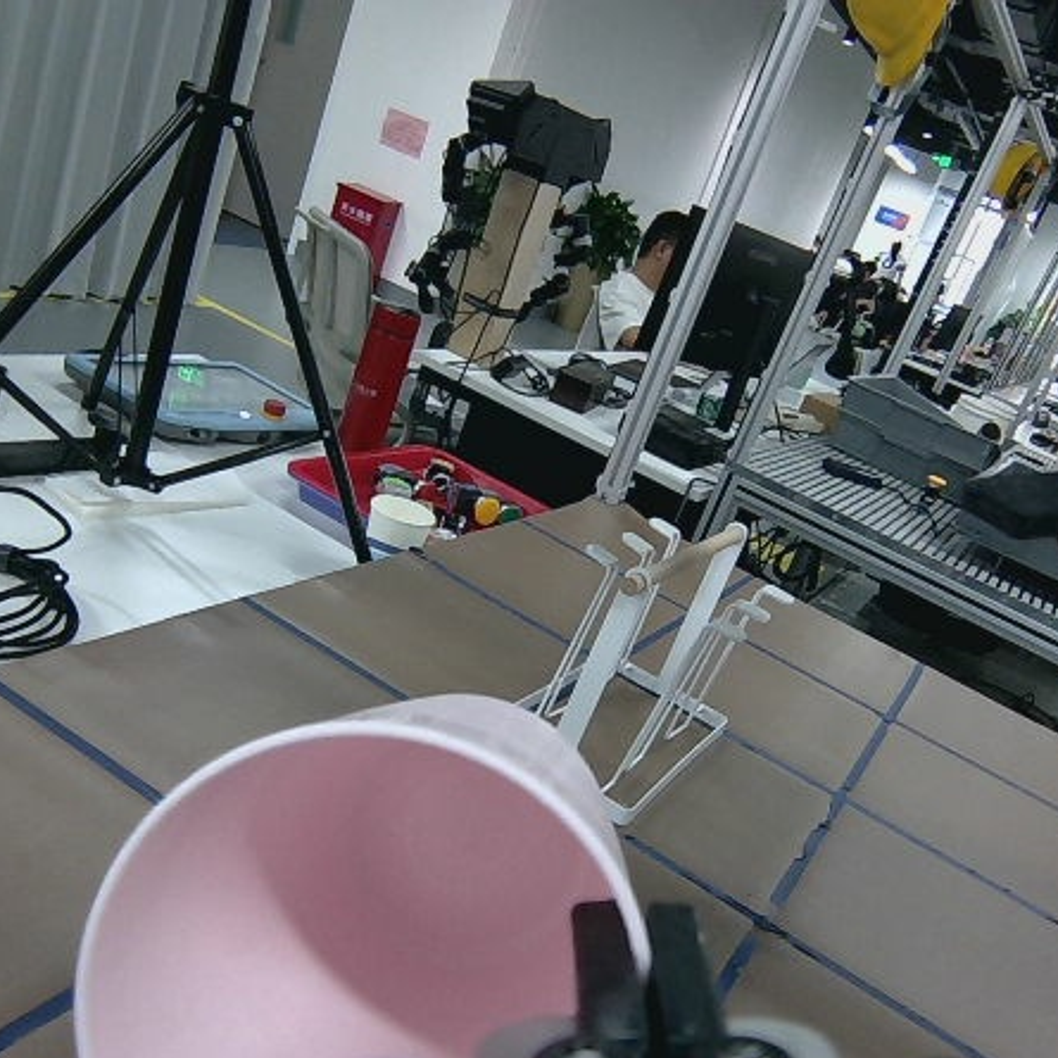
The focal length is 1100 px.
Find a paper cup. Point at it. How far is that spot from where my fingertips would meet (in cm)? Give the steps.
Where the fingertips would meet: at (652, 970), depth ≈ 16.0 cm
Paper cup: at (348, 902), depth ≈ 21.3 cm
Forward = object depth − fingertip depth = 21.3 − 16.0 = 5.3 cm
Right of the fingertips ≈ -5.5 cm
Down from the fingertips ≈ 0.6 cm
Total distance = √(forward² + right² + down²) = √(5.3² + (-5.5)² + 0.6²) = 7.7 cm
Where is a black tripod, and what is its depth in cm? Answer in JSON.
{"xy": [210, 112], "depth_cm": 98.8}
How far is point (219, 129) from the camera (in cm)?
100.2
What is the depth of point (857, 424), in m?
2.527
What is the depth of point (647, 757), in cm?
90.4
